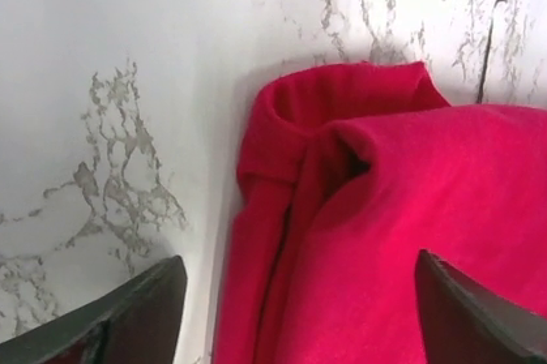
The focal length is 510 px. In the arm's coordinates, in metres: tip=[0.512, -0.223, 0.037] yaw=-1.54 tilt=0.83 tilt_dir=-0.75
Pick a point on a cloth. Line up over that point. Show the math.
Cloth: pixel (363, 174)
Where the gripper would land: (284, 259)
Offset right in the picture: about 0.023 m
Offset up in the picture: about 0.024 m
Picture right, in the arm's axes = (cos(yaw), sin(yaw)) = (cos(-1.54), sin(-1.54)) = (0.031, -1.000)
Picture up, in the arm's axes = (-sin(yaw), cos(yaw)) = (1.000, 0.031)
Move = offset right * picture right + offset up * picture up = 0.023 * (0.031, -1.000) + 0.024 * (1.000, 0.031) = (0.025, -0.022) m
Goal = tip + move = (0.512, -0.223) + (0.025, -0.022) = (0.537, -0.245) m
Length of the move = sqrt(0.025^2 + (-0.022)^2) = 0.033 m
Lined up before moving (within 0.02 m)? 0.033 >= 0.02, so no
